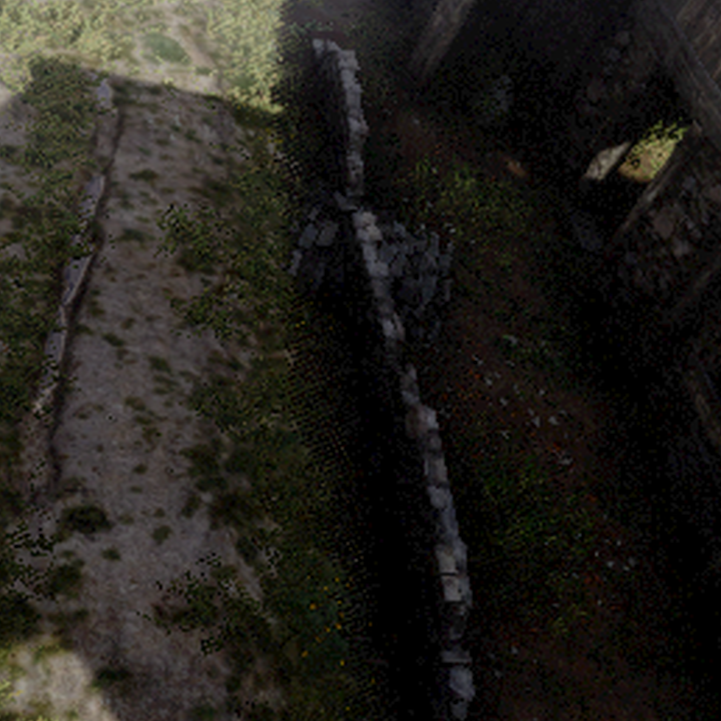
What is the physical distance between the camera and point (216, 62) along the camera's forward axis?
1128 centimetres

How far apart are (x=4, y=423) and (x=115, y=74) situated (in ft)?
16.9

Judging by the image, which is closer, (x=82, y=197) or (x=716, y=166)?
(x=82, y=197)

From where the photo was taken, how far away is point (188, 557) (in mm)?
6986

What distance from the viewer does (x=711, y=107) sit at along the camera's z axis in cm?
983

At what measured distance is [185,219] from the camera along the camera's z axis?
9.24m

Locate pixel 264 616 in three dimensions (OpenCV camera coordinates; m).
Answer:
(-0.75, 1.91, 6.96)

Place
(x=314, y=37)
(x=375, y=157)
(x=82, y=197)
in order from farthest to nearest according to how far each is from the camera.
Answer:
(x=314, y=37) → (x=375, y=157) → (x=82, y=197)

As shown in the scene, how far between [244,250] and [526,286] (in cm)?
362

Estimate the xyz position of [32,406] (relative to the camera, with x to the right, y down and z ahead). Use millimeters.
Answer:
(-2703, 350, 7282)

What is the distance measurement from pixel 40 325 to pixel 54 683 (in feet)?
10.0

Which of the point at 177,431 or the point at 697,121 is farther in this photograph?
the point at 697,121

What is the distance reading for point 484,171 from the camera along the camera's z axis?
40.0 ft

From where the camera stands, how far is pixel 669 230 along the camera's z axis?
10.1m

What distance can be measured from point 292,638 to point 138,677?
3.96 feet

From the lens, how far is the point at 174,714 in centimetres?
625

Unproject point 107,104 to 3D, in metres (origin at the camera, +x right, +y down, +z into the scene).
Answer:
(-2.95, -2.99, 10.05)

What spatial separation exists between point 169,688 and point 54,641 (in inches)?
33.7

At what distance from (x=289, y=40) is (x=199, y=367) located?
612cm

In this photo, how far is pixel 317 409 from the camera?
858 centimetres

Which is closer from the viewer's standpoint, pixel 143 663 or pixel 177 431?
pixel 143 663

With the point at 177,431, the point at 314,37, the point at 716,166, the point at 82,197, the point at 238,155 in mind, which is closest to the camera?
the point at 177,431

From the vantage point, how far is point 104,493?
7.09m
